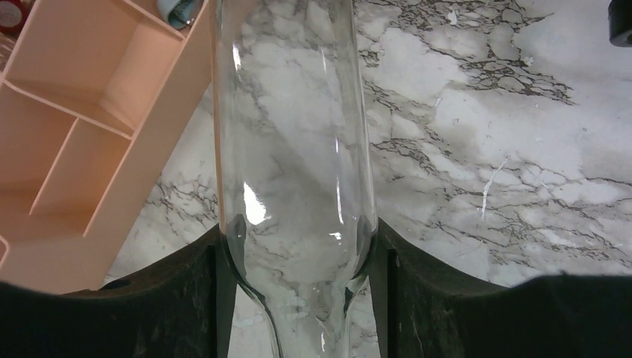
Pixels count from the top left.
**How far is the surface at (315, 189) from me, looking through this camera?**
11.3 cm.

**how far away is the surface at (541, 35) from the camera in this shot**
20.1 cm.

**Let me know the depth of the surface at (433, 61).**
21.7 cm.

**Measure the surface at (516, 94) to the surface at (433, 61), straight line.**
5.6 cm.

